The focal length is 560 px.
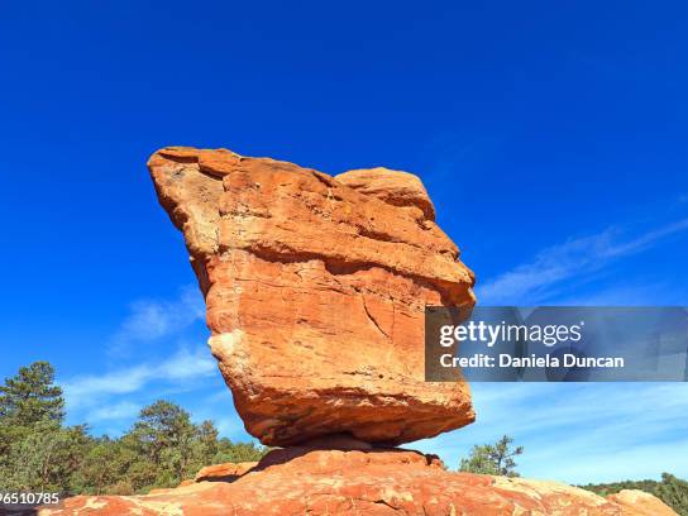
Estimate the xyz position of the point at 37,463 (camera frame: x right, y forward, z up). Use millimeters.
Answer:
(-22058, 40741, -14791)

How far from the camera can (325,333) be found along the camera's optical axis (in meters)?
17.3

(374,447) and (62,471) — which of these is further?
(62,471)

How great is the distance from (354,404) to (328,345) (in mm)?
1951

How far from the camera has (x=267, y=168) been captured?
17.9 metres

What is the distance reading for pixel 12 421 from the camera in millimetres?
52231

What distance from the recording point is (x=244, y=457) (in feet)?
164

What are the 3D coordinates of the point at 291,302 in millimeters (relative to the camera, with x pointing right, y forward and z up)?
(-1591, 17036, -1365)

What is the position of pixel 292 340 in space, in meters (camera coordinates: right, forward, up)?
(-1.52, 16.63, -2.46)

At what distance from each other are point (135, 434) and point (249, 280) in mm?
50758

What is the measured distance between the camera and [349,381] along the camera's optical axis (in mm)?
16953

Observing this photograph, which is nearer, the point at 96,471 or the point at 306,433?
the point at 306,433

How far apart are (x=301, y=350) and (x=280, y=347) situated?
71 cm

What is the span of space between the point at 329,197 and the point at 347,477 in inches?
347

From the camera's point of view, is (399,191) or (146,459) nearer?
(399,191)

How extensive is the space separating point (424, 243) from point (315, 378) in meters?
7.21

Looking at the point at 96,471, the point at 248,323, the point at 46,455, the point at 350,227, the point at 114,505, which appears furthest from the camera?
the point at 96,471

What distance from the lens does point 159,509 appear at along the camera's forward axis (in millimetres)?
12752

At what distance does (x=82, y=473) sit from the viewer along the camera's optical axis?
160 ft

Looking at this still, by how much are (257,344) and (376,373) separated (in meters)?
4.10

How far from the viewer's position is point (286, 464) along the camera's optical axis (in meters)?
16.3

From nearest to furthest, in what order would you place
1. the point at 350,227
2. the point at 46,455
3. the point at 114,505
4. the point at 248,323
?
the point at 114,505 < the point at 248,323 < the point at 350,227 < the point at 46,455

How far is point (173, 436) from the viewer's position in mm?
59504
